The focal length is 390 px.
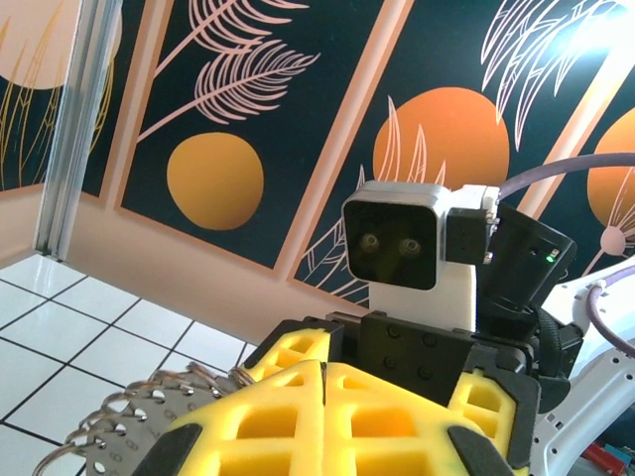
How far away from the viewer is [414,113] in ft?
2.12

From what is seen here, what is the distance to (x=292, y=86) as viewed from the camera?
0.65 m

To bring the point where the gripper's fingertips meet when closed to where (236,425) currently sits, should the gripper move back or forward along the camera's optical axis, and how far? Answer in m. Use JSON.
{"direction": "back", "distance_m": 0.026}

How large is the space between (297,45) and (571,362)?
570 mm

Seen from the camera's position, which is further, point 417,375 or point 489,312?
point 489,312

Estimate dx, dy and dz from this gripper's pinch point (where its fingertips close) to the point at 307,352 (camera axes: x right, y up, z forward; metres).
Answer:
(-0.005, -0.013, 0.071)

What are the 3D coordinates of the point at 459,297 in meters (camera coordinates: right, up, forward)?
(0.063, -0.025, 0.170)

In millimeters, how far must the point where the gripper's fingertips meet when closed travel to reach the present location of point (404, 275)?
89

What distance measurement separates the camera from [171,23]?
62.7 centimetres

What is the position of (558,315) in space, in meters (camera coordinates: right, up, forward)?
(0.187, -0.058, 0.300)

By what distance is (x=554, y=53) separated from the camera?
0.60m

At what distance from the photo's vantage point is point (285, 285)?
0.75 meters

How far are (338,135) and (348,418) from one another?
63.2 centimetres

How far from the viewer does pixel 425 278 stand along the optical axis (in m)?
0.17

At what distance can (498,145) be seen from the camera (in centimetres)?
65.1

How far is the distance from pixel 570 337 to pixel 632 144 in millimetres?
541

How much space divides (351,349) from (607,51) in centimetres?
68.3

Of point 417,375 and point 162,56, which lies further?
point 162,56

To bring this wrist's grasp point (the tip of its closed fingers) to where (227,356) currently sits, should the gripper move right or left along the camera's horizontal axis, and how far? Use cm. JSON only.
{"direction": "left", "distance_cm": 14.5}

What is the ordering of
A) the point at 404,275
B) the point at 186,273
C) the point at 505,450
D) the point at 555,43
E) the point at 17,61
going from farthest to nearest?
the point at 186,273 > the point at 555,43 > the point at 17,61 > the point at 404,275 > the point at 505,450

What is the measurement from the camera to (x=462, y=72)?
62.1cm

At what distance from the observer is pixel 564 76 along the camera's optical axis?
613 millimetres

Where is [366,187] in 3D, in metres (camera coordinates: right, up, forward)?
(0.023, 0.024, 0.178)

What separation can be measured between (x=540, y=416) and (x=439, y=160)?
41.0 centimetres

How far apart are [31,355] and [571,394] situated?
0.63 meters

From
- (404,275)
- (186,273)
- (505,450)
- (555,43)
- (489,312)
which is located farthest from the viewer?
(186,273)

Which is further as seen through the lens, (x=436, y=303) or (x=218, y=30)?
(x=218, y=30)
